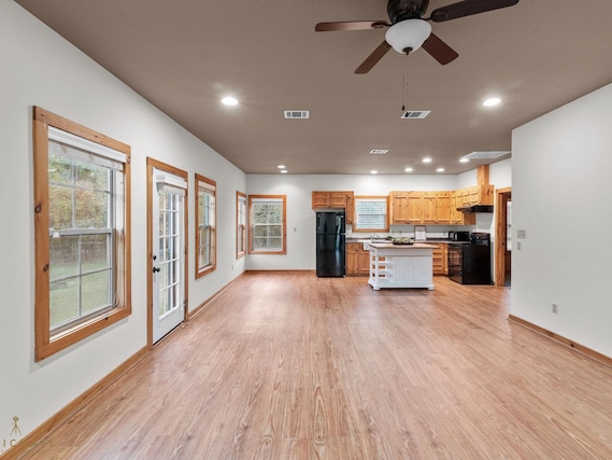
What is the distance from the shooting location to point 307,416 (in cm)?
212

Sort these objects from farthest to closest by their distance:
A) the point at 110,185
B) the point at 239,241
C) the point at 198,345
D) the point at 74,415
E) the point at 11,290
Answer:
1. the point at 239,241
2. the point at 198,345
3. the point at 110,185
4. the point at 74,415
5. the point at 11,290

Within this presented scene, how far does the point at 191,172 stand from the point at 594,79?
186 inches

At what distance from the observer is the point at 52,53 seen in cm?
209

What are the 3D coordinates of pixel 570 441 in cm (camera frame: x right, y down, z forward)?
(165, 131, 183)

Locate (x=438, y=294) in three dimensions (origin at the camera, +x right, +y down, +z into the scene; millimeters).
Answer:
(2549, 1237, 5728)

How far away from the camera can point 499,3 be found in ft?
4.80

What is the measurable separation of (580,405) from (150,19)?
4034 millimetres

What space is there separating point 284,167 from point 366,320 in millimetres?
4296

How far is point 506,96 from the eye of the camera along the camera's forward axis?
3079 millimetres

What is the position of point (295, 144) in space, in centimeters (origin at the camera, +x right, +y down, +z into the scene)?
(-17, -143, 511)

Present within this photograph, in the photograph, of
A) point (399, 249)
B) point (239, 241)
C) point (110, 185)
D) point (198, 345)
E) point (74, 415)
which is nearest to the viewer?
point (74, 415)

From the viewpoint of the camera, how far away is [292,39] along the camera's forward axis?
217 centimetres

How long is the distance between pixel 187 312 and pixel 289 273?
4117 mm

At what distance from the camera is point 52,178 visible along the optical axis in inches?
83.6

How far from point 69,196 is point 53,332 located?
0.95 meters

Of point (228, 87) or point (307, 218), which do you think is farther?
point (307, 218)

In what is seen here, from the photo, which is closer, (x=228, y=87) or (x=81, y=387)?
(x=81, y=387)

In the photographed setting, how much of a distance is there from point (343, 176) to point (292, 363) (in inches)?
242

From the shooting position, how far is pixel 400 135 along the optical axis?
454 cm

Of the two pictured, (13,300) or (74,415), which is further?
(74,415)

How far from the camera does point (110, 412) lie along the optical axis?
87.6 inches

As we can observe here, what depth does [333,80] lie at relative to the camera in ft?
9.11
